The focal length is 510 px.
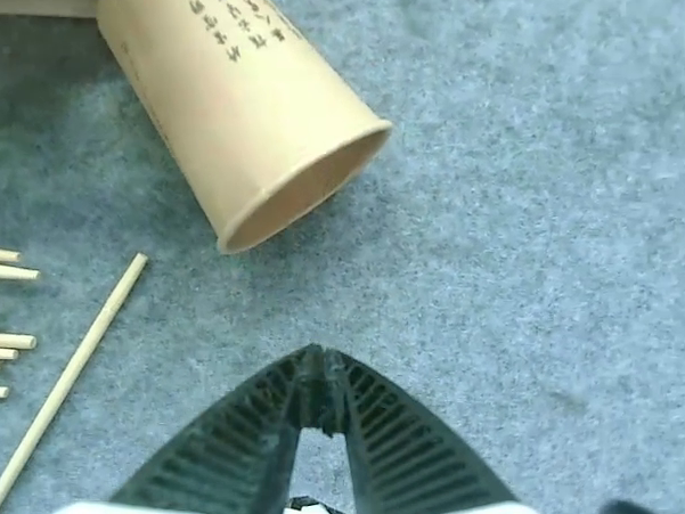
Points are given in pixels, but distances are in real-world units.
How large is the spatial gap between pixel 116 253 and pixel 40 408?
0.07m

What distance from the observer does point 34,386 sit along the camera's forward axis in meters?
0.22

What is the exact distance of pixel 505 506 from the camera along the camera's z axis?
3.01 inches

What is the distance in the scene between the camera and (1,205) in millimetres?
218

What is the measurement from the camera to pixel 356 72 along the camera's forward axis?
21.9 cm

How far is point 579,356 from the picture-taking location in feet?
0.76

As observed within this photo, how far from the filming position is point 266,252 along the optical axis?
22.3 cm

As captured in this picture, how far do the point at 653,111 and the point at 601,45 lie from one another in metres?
0.04

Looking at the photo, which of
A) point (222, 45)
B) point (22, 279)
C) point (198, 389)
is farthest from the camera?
point (198, 389)

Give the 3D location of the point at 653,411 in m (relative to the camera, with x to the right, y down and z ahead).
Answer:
(0.144, 0.072, 0.234)

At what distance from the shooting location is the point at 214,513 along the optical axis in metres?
0.08

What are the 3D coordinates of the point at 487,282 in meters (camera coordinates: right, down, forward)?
(0.065, 0.011, 0.227)

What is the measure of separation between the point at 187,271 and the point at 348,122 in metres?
0.10

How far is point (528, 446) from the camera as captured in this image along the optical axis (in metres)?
0.23

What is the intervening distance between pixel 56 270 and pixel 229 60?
0.12 meters

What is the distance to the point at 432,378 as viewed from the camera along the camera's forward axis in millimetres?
229

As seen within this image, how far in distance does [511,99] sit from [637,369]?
0.445 ft

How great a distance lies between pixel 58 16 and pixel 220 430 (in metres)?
0.20

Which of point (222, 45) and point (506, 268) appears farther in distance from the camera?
point (506, 268)

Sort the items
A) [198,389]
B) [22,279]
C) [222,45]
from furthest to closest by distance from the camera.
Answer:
[198,389] > [22,279] > [222,45]

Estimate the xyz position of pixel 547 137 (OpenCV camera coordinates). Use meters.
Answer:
(0.090, -0.052, 0.223)

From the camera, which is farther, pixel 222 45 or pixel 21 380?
pixel 21 380

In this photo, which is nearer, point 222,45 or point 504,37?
point 222,45
